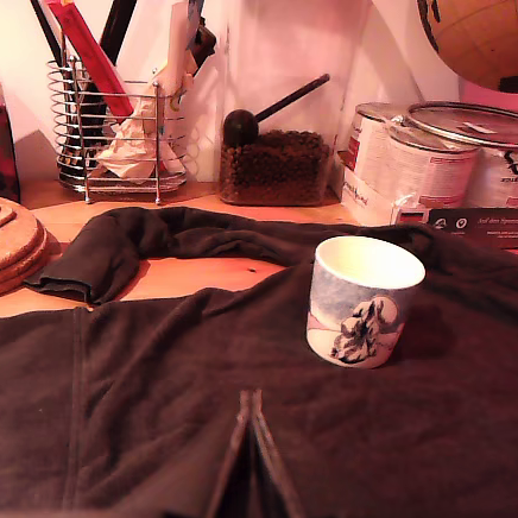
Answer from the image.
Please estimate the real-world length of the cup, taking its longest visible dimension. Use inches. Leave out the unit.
3.8
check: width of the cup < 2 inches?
Nope.
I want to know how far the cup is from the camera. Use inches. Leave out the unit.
14.9
